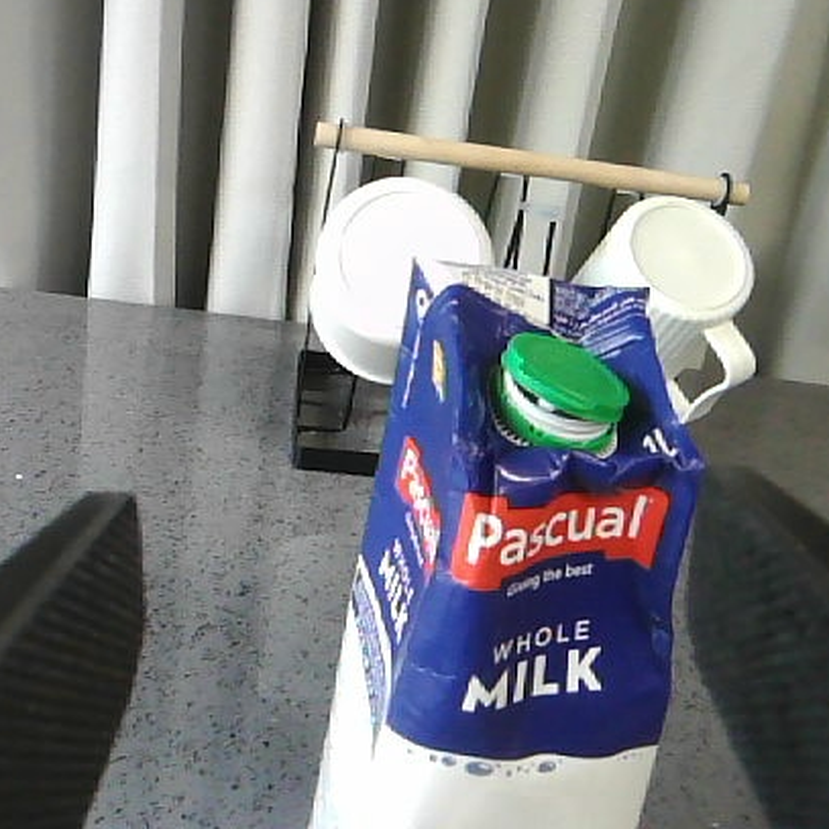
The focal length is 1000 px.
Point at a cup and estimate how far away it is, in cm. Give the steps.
Location: (673, 247)
Edges: (623, 213), (748, 376)
Size in the image = sqrt((748 - 623)**2 + (376 - 213)**2) = 205 px
Real size ~ 10.1 cm
Depth = focal length * real size / size in the image = 1000 * 10.1 / 205 = 49.3 cm
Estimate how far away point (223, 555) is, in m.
0.46
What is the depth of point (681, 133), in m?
0.71
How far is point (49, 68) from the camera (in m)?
0.68
